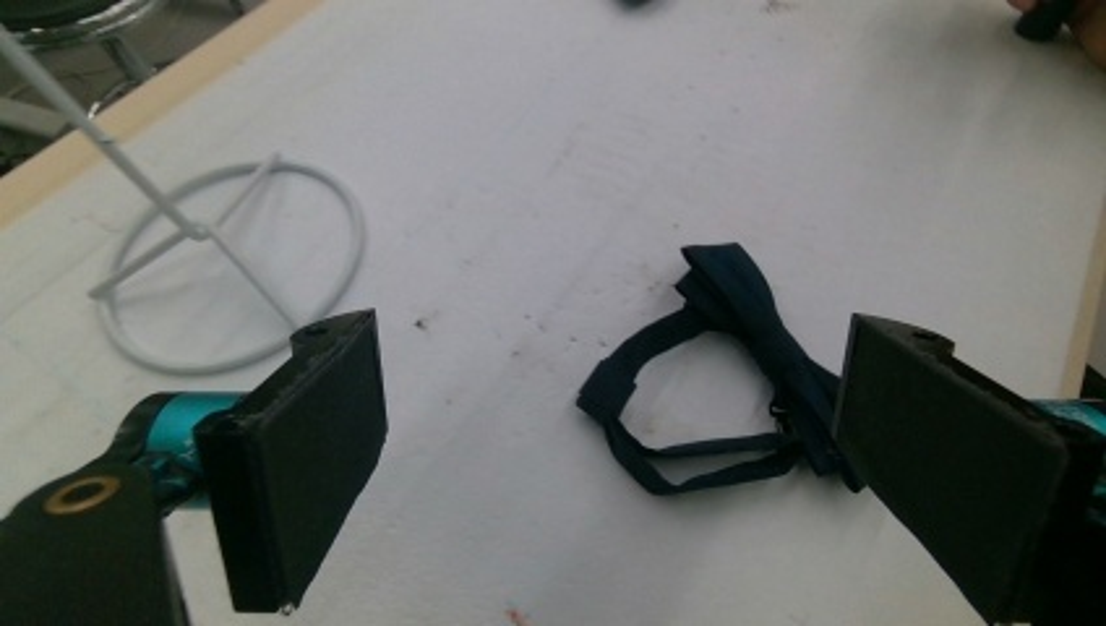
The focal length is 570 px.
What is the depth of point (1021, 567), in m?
0.06
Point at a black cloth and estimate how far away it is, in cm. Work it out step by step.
Location: (723, 285)
Endpoints: (631, 470), (800, 348)
Size in the image = sqrt((800 - 631)**2 + (470 - 348)**2) = 208 px
True size ~ 8.7 cm
Depth = focal length * true size / size in the image = 570 * 8.7 / 208 = 23.8 cm
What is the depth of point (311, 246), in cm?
30.4
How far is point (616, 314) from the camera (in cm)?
27.5
